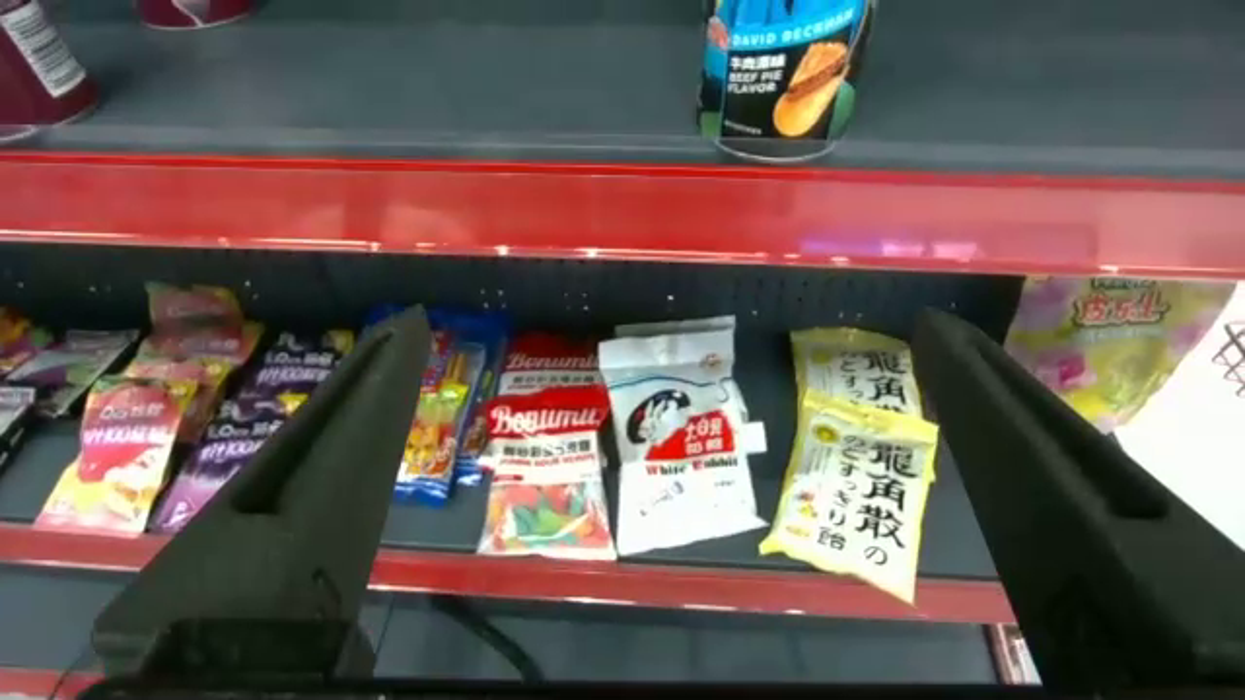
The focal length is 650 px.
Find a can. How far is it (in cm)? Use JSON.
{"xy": [784, 45], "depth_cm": 23.4}
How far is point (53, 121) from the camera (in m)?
0.298
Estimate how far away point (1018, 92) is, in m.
0.301
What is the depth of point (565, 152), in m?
0.273
